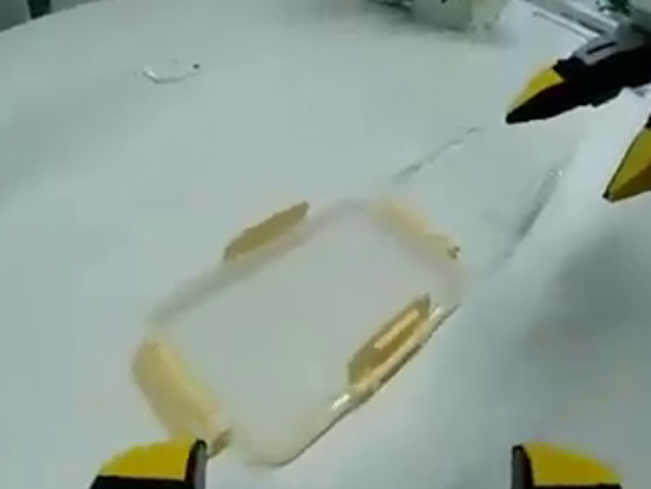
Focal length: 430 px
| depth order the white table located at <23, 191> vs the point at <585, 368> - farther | white table located at <23, 191> |
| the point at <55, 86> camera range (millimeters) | 432 |
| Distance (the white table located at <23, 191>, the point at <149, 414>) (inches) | 9.1 |
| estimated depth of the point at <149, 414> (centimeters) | 18.3 |
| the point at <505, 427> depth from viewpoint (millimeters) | 194 |
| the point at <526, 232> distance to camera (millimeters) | 315 |
